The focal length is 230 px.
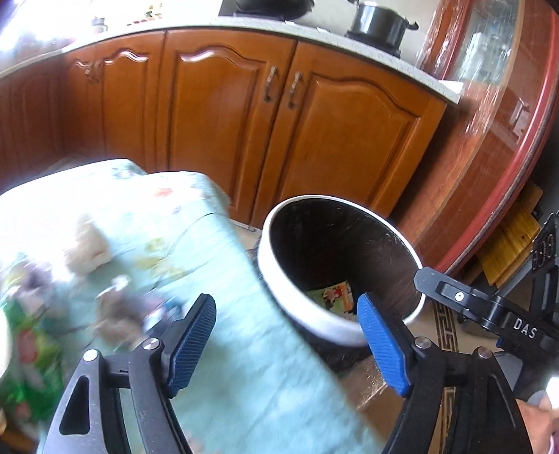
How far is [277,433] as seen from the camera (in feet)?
0.368

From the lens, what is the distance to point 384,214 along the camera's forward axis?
2.357 feet

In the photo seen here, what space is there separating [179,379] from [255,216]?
80.2cm

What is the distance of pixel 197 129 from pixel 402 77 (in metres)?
0.636

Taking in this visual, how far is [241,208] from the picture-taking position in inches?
33.62

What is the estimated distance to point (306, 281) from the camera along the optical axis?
0.350 meters

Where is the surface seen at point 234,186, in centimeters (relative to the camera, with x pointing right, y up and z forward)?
(-15.7, 14.2, 80.3)

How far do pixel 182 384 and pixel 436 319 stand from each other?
3.570ft

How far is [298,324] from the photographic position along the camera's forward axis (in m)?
0.188

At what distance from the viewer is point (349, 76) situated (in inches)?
19.76

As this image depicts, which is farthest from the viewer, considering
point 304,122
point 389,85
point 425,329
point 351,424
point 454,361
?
point 425,329

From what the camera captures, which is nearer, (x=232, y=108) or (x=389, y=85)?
(x=389, y=85)

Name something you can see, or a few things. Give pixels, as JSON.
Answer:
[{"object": "worktop", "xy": [192, 27]}]

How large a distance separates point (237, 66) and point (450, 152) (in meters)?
0.657

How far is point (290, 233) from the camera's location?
0.301 m

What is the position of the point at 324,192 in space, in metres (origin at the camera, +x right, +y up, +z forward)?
(0.142, 0.109, 0.732)

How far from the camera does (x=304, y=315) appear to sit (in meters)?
0.182

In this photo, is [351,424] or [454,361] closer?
[454,361]
